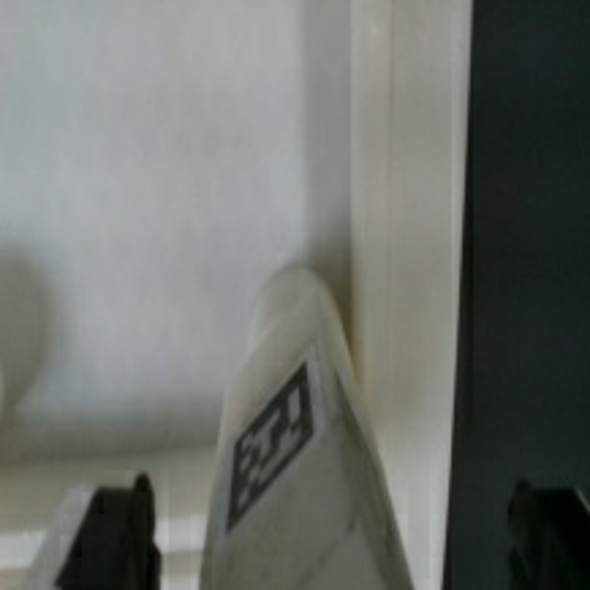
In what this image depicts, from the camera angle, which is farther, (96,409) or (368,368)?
(96,409)

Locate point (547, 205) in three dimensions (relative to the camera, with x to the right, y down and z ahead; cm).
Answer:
(8.7, -1.7, 14.6)

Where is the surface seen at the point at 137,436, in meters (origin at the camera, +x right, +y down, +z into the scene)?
(-0.055, 0.028, 0.151)

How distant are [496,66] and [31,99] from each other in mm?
145

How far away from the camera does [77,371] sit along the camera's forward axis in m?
0.146

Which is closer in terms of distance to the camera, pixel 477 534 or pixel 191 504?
pixel 191 504

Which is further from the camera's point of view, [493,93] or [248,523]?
[493,93]

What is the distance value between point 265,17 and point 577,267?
119 mm

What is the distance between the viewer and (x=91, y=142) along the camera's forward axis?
0.134 meters

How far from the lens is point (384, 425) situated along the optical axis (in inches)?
5.01

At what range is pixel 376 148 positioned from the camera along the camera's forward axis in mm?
113

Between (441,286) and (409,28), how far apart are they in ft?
0.133

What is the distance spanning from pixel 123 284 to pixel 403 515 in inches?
3.89

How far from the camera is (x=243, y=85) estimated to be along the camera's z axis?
0.133 metres

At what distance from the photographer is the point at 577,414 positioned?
0.161m

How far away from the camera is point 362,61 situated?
0.112 meters

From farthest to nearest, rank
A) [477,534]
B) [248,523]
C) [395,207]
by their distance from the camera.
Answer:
[477,534]
[395,207]
[248,523]

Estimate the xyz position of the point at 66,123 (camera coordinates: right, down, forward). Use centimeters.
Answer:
(-7.0, -2.9, 13.3)

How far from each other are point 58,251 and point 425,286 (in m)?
0.114

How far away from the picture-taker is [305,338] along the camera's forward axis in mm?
94

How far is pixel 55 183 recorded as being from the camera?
13.5cm

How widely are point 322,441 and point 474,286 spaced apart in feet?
0.314

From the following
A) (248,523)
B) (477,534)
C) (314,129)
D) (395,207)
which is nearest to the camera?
(248,523)
